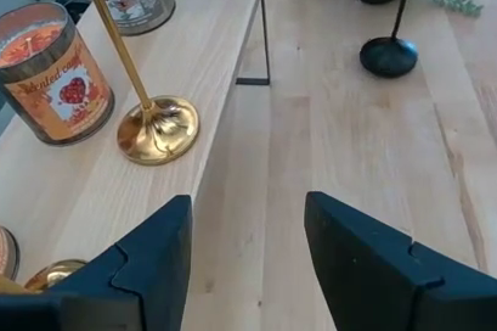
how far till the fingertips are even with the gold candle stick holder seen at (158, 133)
18.1 centimetres.
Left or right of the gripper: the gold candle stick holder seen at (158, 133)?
Left.
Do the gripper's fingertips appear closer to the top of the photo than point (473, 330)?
Yes.
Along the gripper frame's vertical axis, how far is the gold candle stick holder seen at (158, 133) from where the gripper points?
Down 4.2 centimetres.
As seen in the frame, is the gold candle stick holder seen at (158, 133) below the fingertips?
No.
